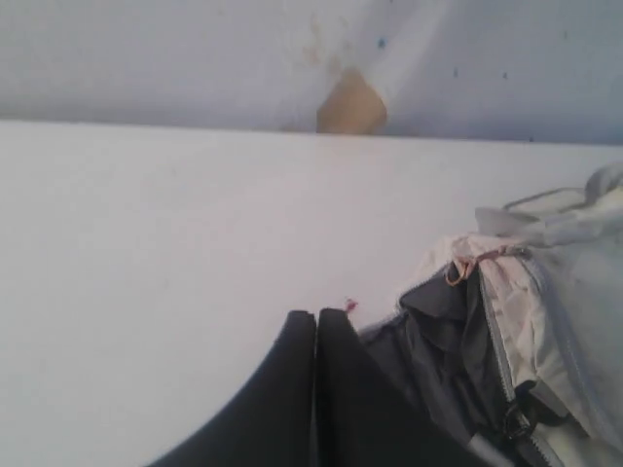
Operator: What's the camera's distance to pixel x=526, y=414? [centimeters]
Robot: 43.5 centimeters
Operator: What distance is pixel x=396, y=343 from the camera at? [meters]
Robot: 0.550 meters
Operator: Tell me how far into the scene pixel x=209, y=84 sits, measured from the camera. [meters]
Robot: 0.800 meters
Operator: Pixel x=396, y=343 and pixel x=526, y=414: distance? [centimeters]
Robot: 15.3 centimeters
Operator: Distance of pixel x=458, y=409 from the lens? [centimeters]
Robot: 47.2 centimeters
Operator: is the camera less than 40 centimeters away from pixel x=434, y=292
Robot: no
